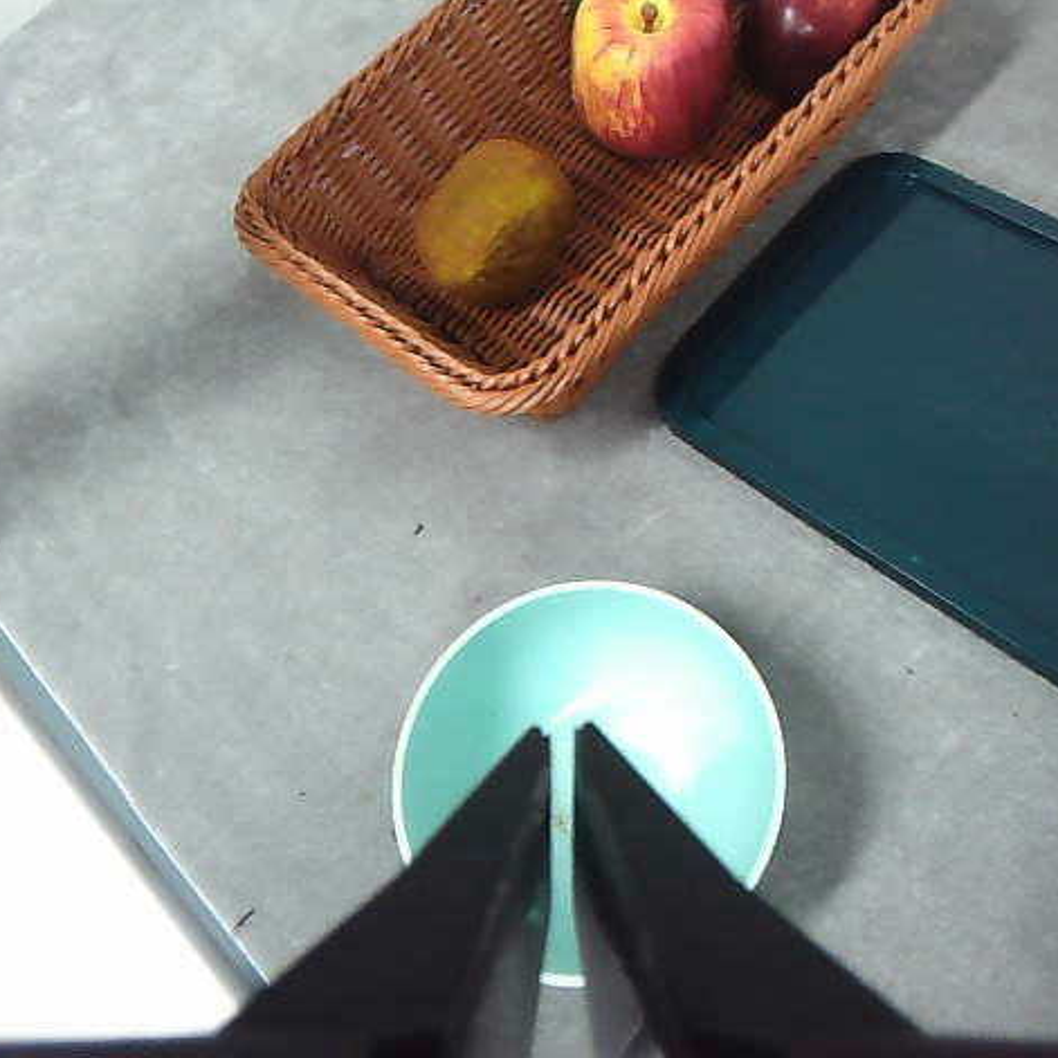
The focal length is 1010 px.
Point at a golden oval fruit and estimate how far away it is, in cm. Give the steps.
Location: (493, 221)
Edge pixels: (443, 292), (547, 156)
Size in pixels = √((547 - 443)² + (292 - 156)²) = 171 px
Actual size ≈ 7.0 cm
Distance = focal length · actual size / size in pixels = 1010 · 7.0 / 171 = 41.3 cm
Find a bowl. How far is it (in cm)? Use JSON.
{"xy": [688, 677], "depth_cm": 34.9}
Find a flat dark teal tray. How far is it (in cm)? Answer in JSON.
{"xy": [989, 427], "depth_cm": 37.8}
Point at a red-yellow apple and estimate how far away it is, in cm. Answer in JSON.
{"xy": [652, 68], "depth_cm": 40.9}
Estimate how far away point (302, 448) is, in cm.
45.3
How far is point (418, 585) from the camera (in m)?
0.409
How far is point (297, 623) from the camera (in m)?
0.413
